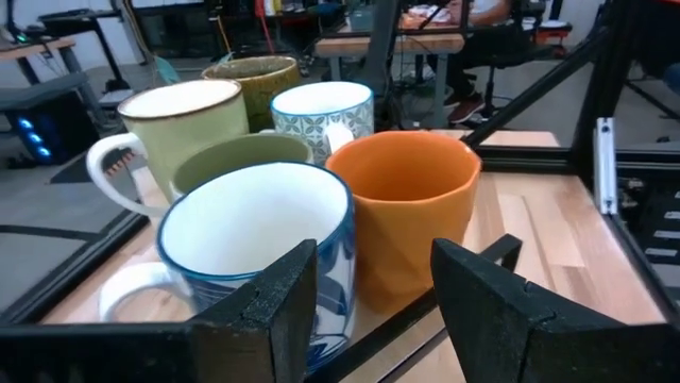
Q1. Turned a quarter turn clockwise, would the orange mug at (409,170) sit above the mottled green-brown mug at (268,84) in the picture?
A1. no

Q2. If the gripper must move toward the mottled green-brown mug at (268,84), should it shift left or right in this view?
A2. left

